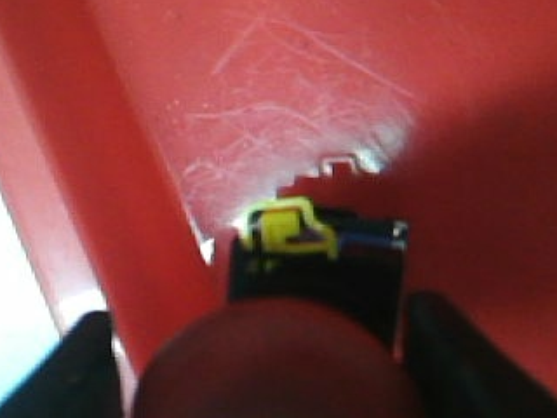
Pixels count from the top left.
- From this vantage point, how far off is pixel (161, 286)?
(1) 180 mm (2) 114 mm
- 1
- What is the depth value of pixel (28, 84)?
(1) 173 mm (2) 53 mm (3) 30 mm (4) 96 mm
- 1
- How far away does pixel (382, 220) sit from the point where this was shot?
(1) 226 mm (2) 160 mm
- 2
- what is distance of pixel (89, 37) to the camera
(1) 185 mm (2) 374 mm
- 1
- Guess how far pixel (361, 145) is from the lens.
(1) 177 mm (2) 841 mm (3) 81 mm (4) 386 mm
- 1
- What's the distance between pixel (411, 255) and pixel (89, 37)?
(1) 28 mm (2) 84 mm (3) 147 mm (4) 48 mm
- 2
